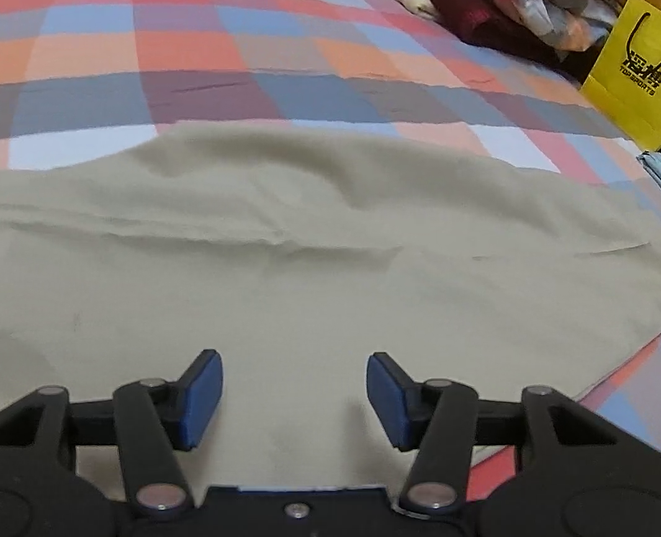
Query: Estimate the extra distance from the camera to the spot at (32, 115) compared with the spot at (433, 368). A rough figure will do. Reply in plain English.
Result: My estimate is 75 millimetres.
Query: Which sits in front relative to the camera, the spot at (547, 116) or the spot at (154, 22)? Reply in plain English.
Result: It's the spot at (154, 22).
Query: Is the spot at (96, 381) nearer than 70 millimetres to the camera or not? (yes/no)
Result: no
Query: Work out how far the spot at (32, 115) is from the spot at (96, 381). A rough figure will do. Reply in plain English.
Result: Best guess: 252 millimetres.
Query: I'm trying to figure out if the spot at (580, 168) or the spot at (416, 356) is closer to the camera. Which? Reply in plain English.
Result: The spot at (416, 356) is closest.
